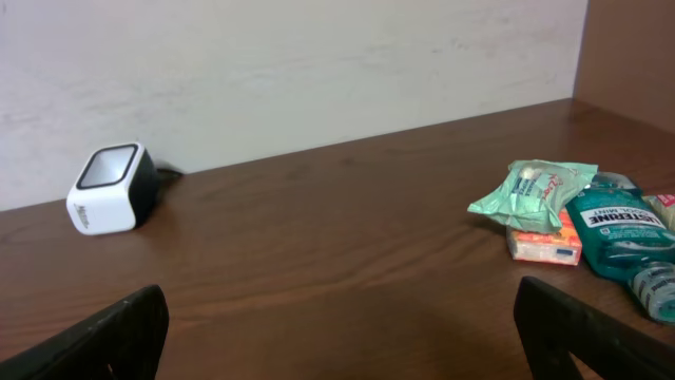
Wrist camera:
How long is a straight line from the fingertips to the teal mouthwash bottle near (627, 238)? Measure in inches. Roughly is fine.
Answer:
12 in
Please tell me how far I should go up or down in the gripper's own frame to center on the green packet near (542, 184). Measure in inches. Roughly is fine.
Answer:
2 in down
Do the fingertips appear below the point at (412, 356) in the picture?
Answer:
no
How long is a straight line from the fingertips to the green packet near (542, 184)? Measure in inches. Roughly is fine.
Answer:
12 in
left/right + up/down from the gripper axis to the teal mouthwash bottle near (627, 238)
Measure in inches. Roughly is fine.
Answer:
9 in to the right; 3 in down
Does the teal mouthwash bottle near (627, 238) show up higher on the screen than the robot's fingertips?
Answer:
yes
